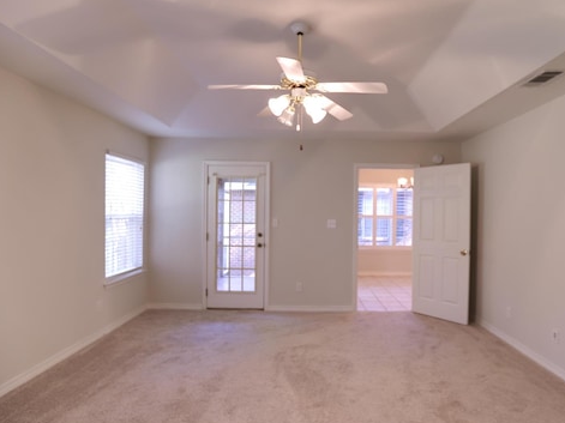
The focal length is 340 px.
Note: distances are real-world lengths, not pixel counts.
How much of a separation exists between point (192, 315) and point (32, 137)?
2.67 m

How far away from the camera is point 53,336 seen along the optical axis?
315cm

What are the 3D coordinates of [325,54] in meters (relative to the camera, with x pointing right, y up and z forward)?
(0.37, 1.32, 2.81)

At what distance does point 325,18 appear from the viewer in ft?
7.62

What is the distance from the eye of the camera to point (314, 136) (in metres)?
4.44

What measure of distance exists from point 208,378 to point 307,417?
3.21ft

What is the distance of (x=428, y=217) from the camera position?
14.3 feet

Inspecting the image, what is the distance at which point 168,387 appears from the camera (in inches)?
106

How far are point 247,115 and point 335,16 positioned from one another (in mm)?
1914

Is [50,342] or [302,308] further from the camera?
[302,308]

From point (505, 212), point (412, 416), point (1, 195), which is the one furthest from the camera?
point (505, 212)

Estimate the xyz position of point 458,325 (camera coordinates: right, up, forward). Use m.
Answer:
(2.19, -1.41, 3.95)

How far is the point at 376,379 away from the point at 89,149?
3.48 metres

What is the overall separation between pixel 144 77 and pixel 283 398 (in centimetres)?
296

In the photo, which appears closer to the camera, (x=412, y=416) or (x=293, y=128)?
(x=412, y=416)

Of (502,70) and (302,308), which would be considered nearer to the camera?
(502,70)

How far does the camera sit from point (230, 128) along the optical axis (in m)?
4.25

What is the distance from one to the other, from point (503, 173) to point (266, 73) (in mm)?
2775

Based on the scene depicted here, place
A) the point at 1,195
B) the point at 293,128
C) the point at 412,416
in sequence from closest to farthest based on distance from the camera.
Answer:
the point at 412,416 < the point at 1,195 < the point at 293,128

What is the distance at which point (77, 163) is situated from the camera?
135 inches

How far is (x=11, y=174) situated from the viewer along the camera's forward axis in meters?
2.73

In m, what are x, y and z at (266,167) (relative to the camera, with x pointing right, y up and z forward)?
(-0.19, 0.61, 4.72)

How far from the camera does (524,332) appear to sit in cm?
311
